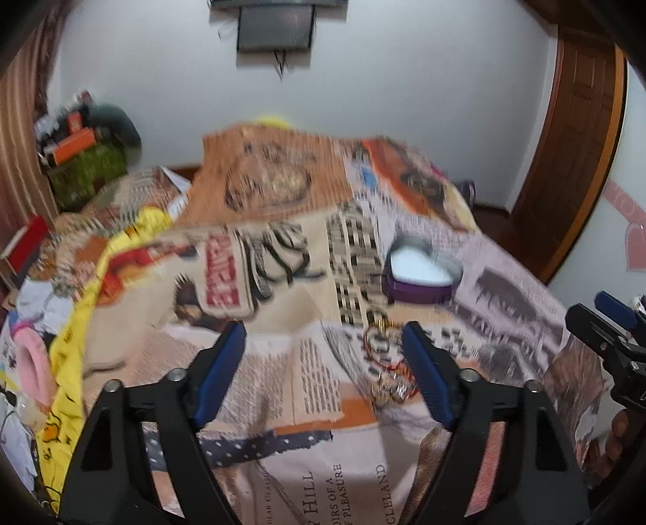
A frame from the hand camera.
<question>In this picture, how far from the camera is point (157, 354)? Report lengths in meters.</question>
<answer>around 0.178 meters</answer>
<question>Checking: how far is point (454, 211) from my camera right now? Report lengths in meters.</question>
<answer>around 0.653 meters</answer>
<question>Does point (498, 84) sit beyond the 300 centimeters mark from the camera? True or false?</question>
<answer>false</answer>
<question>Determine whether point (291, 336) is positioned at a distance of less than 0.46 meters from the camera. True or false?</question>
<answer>true</answer>
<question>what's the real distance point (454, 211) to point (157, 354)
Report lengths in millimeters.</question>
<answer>around 754 millimeters</answer>
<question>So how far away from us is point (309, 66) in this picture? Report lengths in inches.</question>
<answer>around 41.3 inches</answer>
